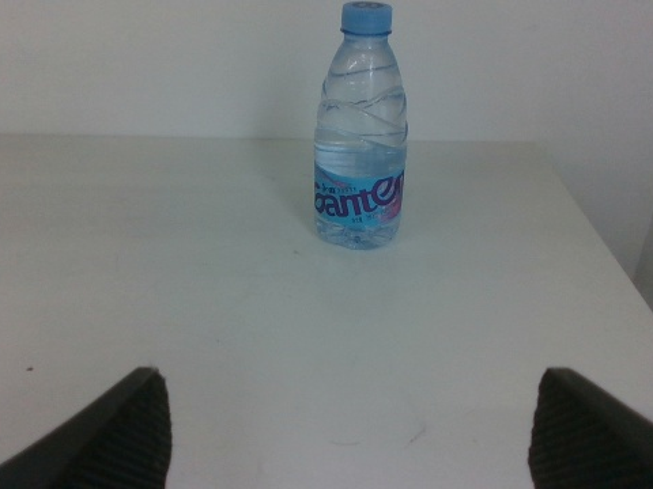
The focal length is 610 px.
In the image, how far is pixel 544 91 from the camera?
0.616 meters

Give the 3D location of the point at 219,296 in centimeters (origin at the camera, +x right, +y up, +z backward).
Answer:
(-7.1, -3.5, -40.8)

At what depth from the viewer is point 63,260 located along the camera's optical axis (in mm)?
444

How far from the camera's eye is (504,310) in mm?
399

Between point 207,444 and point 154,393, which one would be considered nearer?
point 154,393

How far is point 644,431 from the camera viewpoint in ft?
0.296

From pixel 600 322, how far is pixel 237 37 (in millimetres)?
413

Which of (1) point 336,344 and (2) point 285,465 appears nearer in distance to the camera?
(2) point 285,465

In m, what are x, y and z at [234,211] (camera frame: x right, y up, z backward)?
(-0.077, 0.028, -0.513)

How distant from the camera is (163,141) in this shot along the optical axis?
2.096 ft

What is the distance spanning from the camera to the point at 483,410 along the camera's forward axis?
1.057ft

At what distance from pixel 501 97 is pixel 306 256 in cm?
29.6

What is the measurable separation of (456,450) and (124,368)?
186 millimetres

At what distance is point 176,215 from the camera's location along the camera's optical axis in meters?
0.505

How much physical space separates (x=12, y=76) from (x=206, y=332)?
406mm

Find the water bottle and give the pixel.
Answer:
(359, 136)

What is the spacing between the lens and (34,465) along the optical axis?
80 mm

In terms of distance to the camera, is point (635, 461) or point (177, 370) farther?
point (177, 370)
